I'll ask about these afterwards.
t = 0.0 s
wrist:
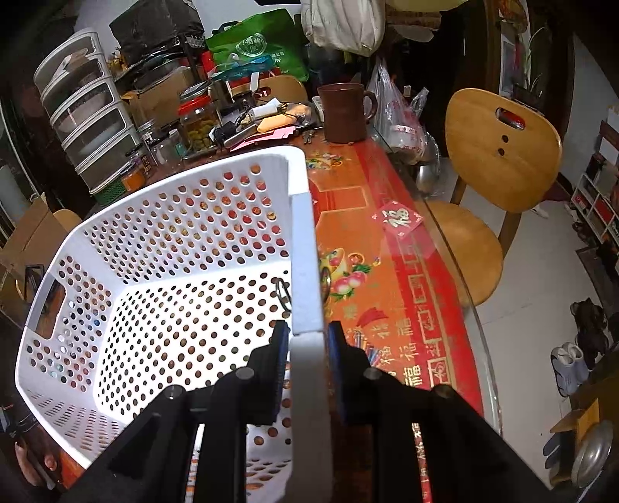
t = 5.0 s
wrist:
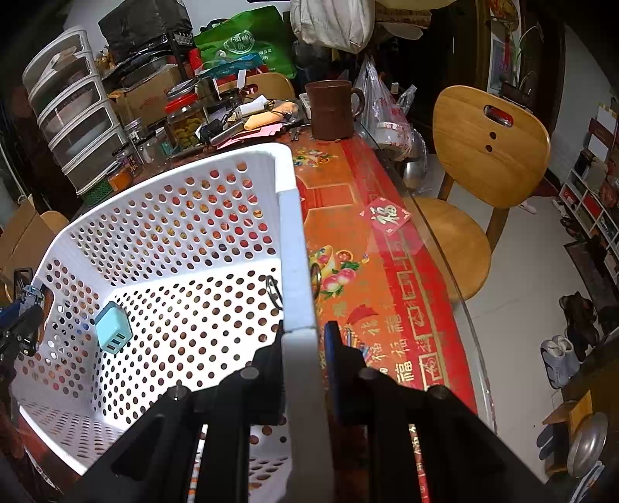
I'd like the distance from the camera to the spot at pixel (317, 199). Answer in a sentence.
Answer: The depth is 31.4 centimeters.
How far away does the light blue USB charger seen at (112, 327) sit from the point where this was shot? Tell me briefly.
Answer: Roughly 18.8 centimeters from the viewpoint.
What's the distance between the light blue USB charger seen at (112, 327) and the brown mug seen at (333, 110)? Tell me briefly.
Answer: Best guess: 48.1 centimeters.
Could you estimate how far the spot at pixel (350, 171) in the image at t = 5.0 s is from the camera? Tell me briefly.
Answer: Roughly 34.6 centimeters from the viewpoint.
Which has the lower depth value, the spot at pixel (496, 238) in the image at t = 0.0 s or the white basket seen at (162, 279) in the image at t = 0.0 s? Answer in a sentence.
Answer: I'd say the white basket seen at (162, 279) in the image at t = 0.0 s.
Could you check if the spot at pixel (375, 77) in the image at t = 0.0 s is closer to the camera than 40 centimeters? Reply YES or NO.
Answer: NO
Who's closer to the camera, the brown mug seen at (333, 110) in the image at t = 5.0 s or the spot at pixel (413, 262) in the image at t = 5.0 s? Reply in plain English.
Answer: Closer: the spot at pixel (413, 262) in the image at t = 5.0 s
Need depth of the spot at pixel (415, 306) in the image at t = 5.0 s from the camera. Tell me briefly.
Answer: Somewhere near 20.3 centimeters.
